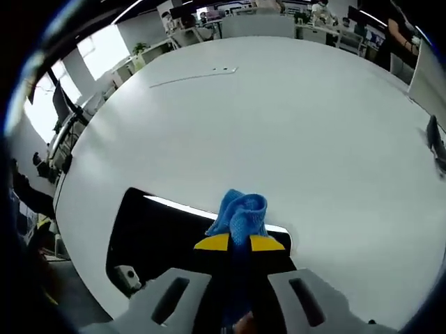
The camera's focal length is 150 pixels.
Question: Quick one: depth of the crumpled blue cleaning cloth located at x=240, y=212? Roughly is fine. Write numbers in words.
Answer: One hundred four millimetres

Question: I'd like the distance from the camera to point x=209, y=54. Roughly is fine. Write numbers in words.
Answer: Four hundred sixty-four millimetres

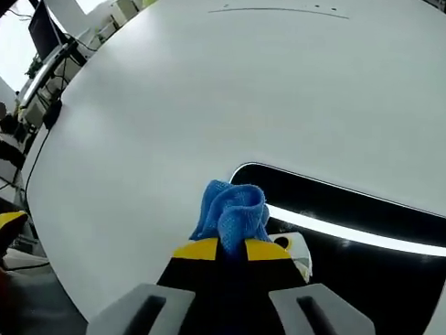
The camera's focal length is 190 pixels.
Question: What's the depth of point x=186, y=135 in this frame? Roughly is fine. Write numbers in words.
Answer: One hundred ninety-six millimetres

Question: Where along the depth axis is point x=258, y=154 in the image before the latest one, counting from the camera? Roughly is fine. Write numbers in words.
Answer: One hundred seventy-seven millimetres

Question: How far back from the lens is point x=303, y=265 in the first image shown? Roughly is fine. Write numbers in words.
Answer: One hundred six millimetres

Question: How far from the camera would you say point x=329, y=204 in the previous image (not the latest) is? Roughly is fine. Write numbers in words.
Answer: One hundred thirty millimetres

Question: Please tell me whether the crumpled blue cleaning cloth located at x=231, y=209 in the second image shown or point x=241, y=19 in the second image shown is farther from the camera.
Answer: Point x=241, y=19 in the second image shown

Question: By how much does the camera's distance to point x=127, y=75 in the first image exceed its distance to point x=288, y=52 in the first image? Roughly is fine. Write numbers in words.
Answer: Two thousand five hundred sixty-one millimetres

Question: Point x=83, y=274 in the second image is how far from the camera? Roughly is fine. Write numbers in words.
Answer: One hundred sixty-three millimetres

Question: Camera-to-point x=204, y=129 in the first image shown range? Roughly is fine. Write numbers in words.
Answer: Two hundred eighteen millimetres

